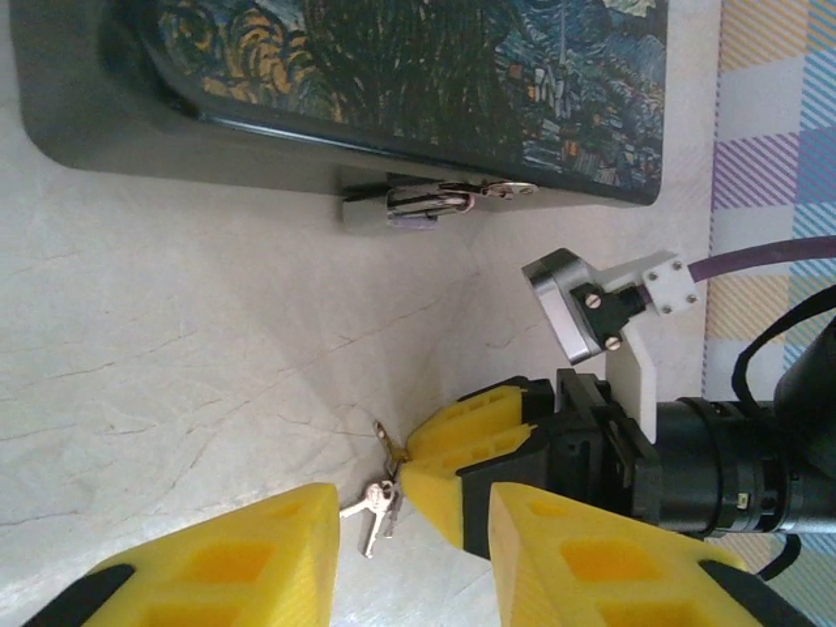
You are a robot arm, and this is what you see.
Prompt: quick depth q: does the tin box at pixel (392, 54) need to go farther from the cam or closer to the cam to get to the padlock at pixel (419, 205)?
Response: farther

Prompt: Which way in the image, up or down, should the robot move the tin box at pixel (392, 54) to put it at the padlock at pixel (419, 205)?
Response: down

